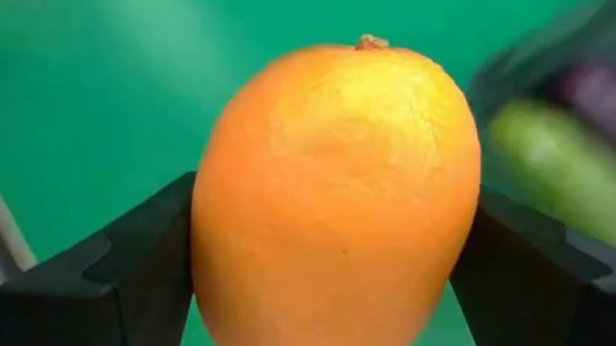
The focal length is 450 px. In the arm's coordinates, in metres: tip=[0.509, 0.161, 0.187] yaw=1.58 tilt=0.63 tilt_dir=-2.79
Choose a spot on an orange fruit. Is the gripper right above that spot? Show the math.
Orange fruit: at (338, 206)
Going straight down, the gripper lands at: (332, 198)
Offset right in the picture: about 0.006 m
Offset up in the picture: about -0.003 m
Picture right, in the arm's axes = (cos(yaw), sin(yaw)) = (cos(1.58), sin(1.58)) = (-0.009, 1.000)
Picture up, in the arm's axes = (-sin(yaw), cos(yaw)) = (-1.000, -0.009)
Move = offset right * picture right + offset up * picture up = 0.006 * (-0.009, 1.000) + (-0.003) * (-1.000, -0.009) = (0.003, 0.006) m
Goal = tip + move = (0.509, 0.161) + (0.003, 0.006) = (0.512, 0.167) m
Length of the move = sqrt(0.003^2 + 0.006^2) = 0.007 m
Lined up (within 0.02 m)? 0.007 < 0.02, so yes
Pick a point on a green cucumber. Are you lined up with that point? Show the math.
Green cucumber: at (565, 185)
Going straight down, the gripper lands at: (332, 198)
Offset right in the picture: about 0.100 m
Offset up in the picture: about 0.014 m
Picture right, in the arm's axes = (cos(yaw), sin(yaw)) = (cos(1.58), sin(1.58)) = (-0.009, 1.000)
Picture up, in the arm's axes = (-sin(yaw), cos(yaw)) = (-1.000, -0.009)
Move = offset right * picture right + offset up * picture up = 0.100 * (-0.009, 1.000) + 0.014 * (-1.000, -0.009) = (-0.015, 0.100) m
Goal = tip + move = (0.509, 0.161) + (-0.015, 0.100) = (0.494, 0.261) m
Length of the move = sqrt((-0.015)^2 + 0.100^2) = 0.101 m
Lined up (within 0.02 m)? 0.101 >= 0.02, so no
